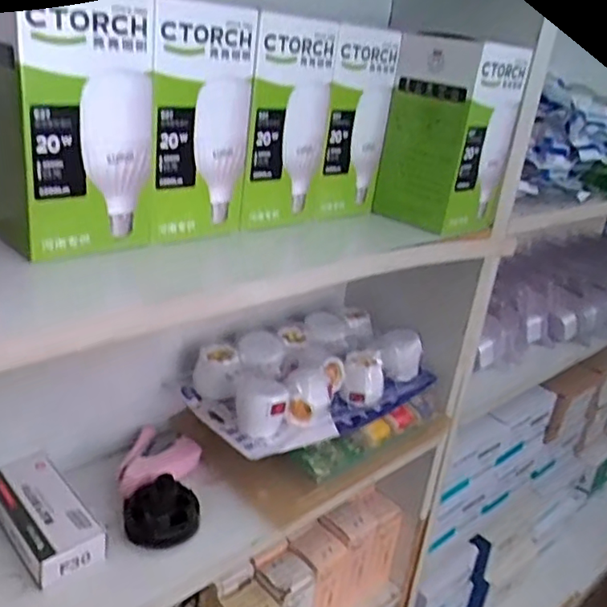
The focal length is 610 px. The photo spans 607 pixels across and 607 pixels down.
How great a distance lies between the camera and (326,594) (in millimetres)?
774

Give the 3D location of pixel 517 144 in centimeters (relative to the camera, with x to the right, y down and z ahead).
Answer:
(22.2, -16.5, 63.8)

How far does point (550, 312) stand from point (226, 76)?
76.9 centimetres

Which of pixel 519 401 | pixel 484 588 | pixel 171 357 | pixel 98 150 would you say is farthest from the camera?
pixel 484 588

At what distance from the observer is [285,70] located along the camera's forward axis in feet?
1.657

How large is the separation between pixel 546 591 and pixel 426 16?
110.5 cm

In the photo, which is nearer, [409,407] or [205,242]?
[205,242]

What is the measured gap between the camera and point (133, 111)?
42.8 cm

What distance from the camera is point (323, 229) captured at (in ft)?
2.041

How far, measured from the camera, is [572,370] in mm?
1130

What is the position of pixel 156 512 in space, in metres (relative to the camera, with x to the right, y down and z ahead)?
(-0.129, 0.184, 0.540)

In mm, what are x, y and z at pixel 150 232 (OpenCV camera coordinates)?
(-119, -55, 478)

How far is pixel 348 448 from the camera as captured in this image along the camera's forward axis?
0.660 meters

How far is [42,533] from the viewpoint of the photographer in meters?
0.509

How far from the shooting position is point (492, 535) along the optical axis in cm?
110.4

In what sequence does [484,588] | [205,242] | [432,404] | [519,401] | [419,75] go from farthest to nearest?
[484,588] → [519,401] → [432,404] → [419,75] → [205,242]

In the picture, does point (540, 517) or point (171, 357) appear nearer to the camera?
point (171, 357)

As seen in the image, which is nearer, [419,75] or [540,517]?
[419,75]

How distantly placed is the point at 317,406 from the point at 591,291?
2.216 ft

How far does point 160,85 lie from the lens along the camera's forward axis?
43.4cm

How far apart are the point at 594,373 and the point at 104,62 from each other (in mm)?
1043

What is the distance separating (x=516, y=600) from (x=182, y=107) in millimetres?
1123

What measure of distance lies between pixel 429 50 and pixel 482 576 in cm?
95.4
